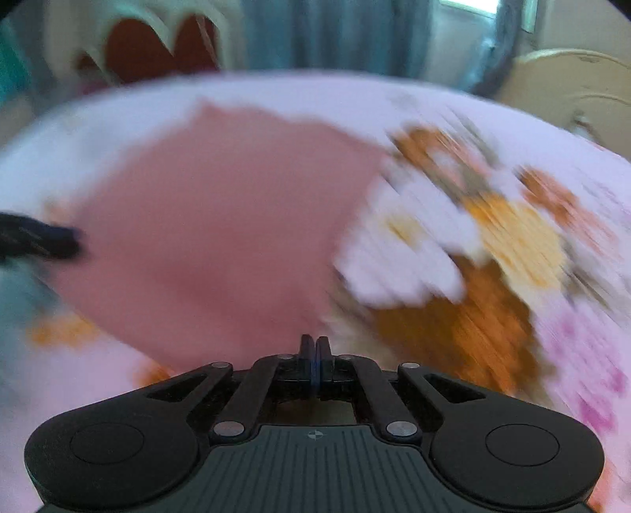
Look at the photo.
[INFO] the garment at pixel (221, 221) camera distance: 0.227 m
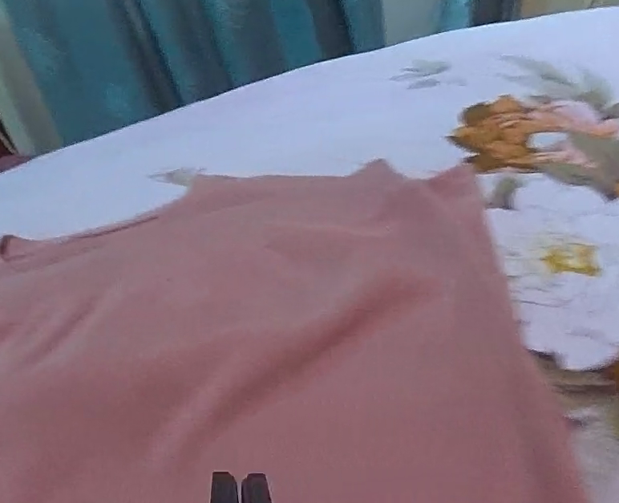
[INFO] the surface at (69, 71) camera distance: 1.372 m
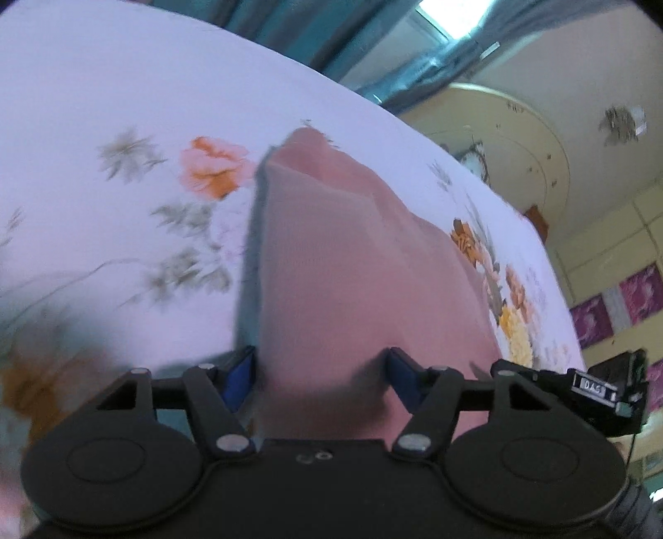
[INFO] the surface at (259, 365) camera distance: 0.138 m
